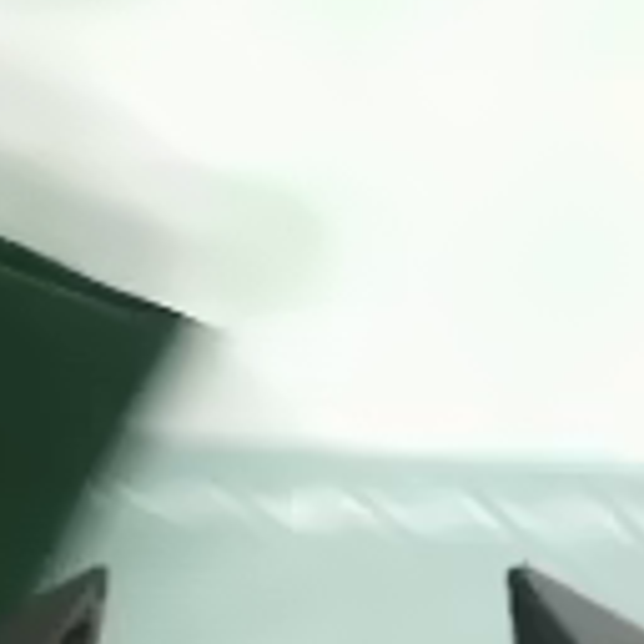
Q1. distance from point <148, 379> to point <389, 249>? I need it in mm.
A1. 76

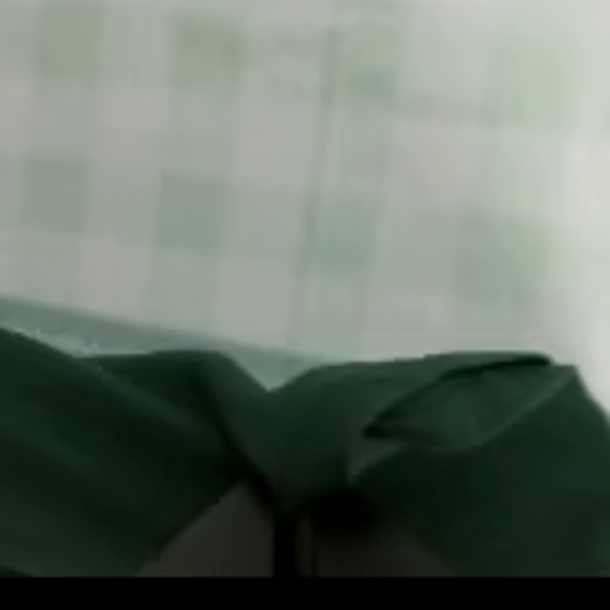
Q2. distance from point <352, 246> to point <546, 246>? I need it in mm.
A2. 92

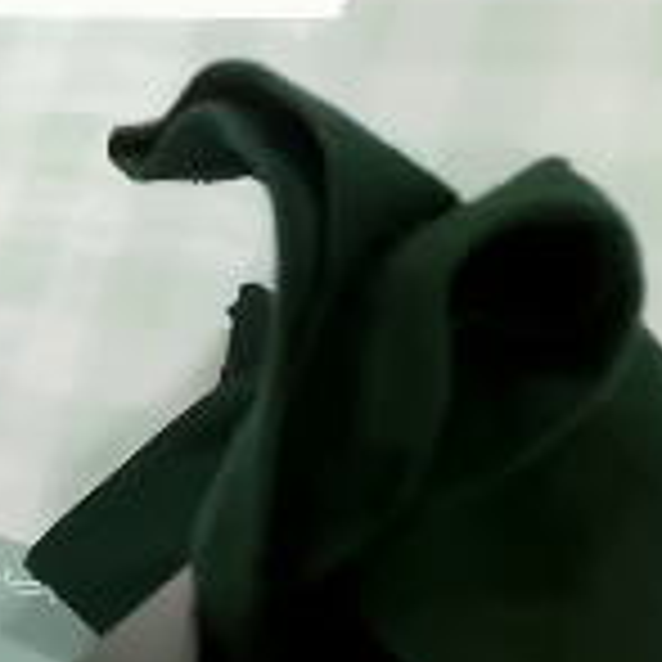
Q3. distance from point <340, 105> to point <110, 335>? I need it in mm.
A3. 159

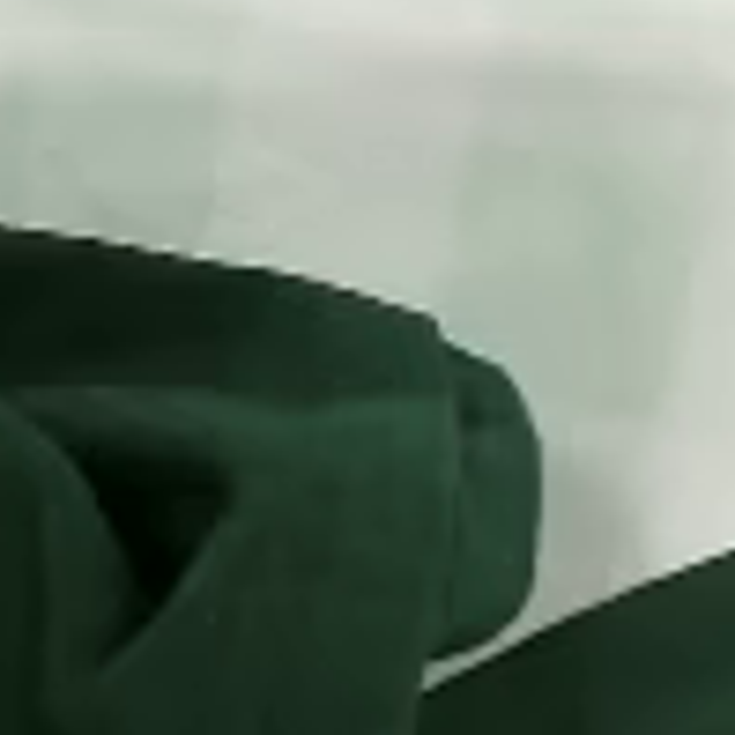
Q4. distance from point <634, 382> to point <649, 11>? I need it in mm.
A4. 57

